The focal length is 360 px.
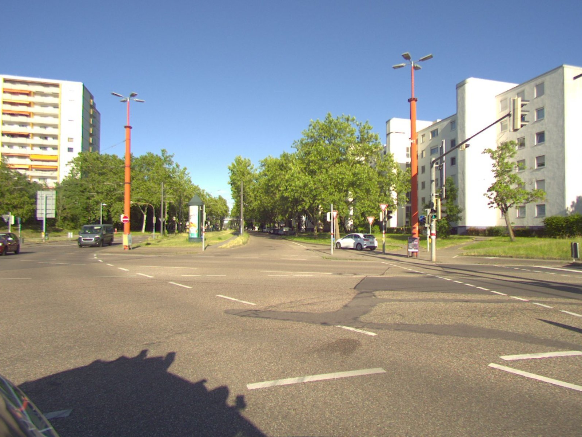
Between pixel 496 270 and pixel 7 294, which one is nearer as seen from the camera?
pixel 7 294

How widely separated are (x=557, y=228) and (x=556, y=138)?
1189 centimetres

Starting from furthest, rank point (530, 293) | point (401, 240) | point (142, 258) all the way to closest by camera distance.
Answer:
1. point (401, 240)
2. point (142, 258)
3. point (530, 293)

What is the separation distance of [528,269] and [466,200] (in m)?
33.4

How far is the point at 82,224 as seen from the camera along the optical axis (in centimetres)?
7947

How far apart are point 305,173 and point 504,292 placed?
4690 centimetres

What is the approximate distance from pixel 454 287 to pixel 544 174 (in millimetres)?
39910

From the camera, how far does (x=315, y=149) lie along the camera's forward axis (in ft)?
151

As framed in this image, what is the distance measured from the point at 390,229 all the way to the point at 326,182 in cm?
2854

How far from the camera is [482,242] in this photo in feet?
124

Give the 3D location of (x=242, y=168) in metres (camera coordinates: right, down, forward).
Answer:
(-7.97, -8.00, 59.88)

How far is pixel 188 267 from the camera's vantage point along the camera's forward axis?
60.4 ft

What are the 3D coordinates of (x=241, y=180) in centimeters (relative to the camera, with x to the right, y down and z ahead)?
(-790, -594, 5902)

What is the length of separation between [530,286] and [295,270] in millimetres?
9136

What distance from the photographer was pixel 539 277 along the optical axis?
12.8m

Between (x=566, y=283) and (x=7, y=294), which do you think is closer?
(x=7, y=294)

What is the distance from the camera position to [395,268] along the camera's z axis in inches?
685

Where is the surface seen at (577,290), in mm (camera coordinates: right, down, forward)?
(7530, 1830, 9281)

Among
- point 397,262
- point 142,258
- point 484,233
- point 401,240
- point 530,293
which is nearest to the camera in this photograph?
point 530,293

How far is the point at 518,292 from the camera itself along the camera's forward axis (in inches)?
353

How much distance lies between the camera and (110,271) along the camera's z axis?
16330 mm

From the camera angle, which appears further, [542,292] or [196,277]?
[196,277]

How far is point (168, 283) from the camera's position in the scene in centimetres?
1164
